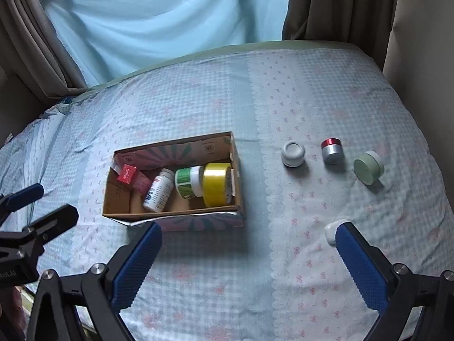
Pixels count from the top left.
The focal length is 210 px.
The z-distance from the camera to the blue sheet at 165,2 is 27.8 in.
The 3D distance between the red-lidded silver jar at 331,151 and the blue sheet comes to 38.9 in.
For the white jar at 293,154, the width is 2.1 in.
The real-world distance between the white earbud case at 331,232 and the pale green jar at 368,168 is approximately 6.2 in.
